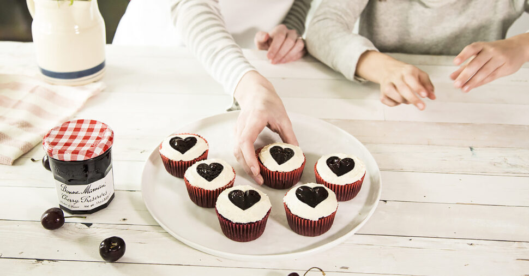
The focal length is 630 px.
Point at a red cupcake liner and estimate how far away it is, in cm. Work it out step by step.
Pixel: (242, 228)
Opposite edges: (220, 227), (264, 229)
Size in pixels = √((264 − 220)² + (229 − 227)²) = 44 px
Real size ≈ 5.0 cm
Distance from the camera = focal length × real size / size in pixels = 630 × 5.0 / 44 = 71.6 cm
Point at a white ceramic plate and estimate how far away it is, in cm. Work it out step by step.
Pixel: (277, 226)
Opposite edges: (146, 202), (380, 182)
Size in pixels = √((380 − 146)² + (202 − 182)²) = 235 px
Real size ≈ 28.9 cm
Distance from the camera = focal length × real size / size in pixels = 630 × 28.9 / 235 = 77.5 cm
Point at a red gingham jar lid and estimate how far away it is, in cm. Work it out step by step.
Pixel: (78, 140)
Opposite edges: (42, 145), (113, 135)
Size in pixels = √((113 − 42)² + (145 − 135)²) = 72 px
Real size ≈ 8.1 cm
Distance from the camera = focal length × real size / size in pixels = 630 × 8.1 / 72 = 70.9 cm
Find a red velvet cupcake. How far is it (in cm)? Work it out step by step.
Pixel: (242, 213)
Opposite edges: (241, 186), (244, 241)
Size in pixels = √((244 − 241)² + (241 − 186)²) = 55 px
Real size ≈ 6.3 cm
Distance from the camera = focal length × real size / size in pixels = 630 × 6.3 / 55 = 72.2 cm
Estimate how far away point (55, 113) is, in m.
0.929
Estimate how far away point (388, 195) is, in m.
0.798
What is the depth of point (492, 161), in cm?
86.8
